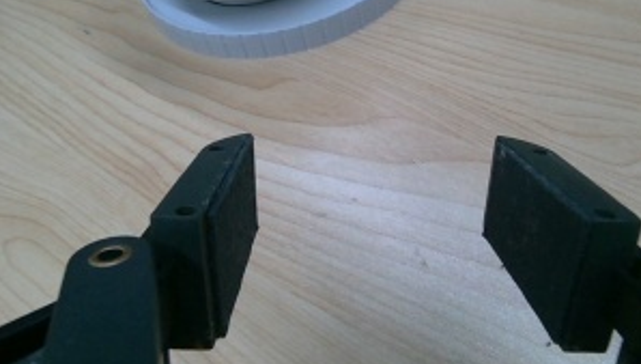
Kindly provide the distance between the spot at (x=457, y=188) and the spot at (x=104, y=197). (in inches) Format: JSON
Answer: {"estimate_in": 5.8}
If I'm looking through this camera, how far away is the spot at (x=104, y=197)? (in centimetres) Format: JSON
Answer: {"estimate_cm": 20.2}
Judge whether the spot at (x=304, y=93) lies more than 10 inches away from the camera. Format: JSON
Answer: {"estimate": false}
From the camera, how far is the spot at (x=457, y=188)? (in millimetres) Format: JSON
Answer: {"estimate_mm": 175}
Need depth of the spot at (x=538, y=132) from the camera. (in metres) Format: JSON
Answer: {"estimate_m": 0.182}
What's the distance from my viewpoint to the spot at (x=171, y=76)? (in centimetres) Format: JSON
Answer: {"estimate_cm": 23.8}
